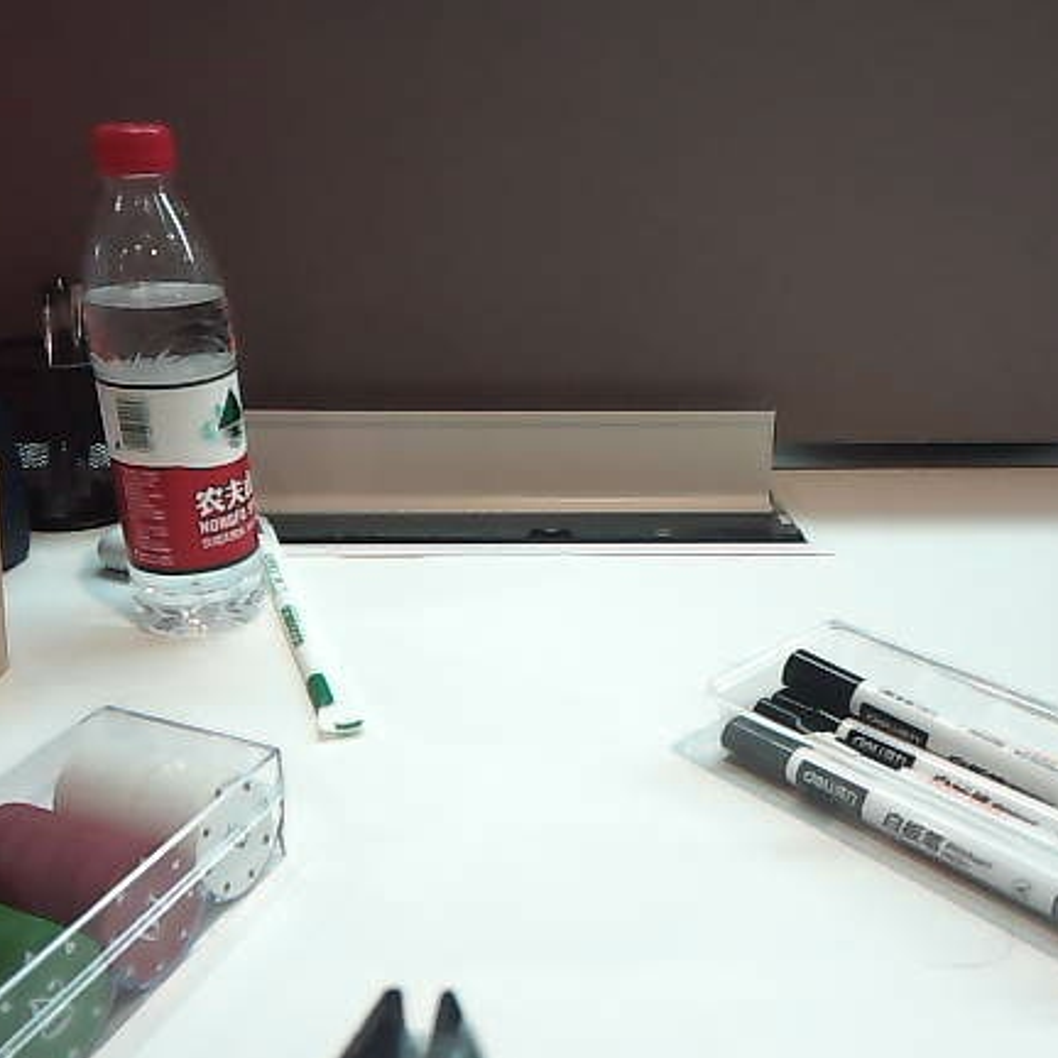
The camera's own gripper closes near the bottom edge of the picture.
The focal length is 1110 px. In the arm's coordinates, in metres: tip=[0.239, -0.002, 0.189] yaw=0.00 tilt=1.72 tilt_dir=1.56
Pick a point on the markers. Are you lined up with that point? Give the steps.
Markers: pixel (936, 780)
Where the gripper would land if it went straight down: below the image
Gap right in the image ~ 0.150 m
Gap up in the image ~ 0.273 m
Image right, in the arm's axes = (cos(yaw), sin(yaw)) = (cos(0.00), sin(0.00)) = (1.000, 0.000)
Image up, in the arm's axes = (-sin(yaw), cos(yaw)) = (0.000, 1.000)
Move = gap right * image right + gap up * image up = 0.150 * (1.000, 0.000) + 0.273 * (0.000, 1.000) = (0.150, 0.273) m
Goal = tip + move = (0.239, -0.002) + (0.150, 0.273) = (0.389, 0.271) m
Length of the move = sqrt(0.150**2 + 0.273**2) = 0.311 m
Lined up (within 0.02 m)? 0.311 >= 0.02, so no
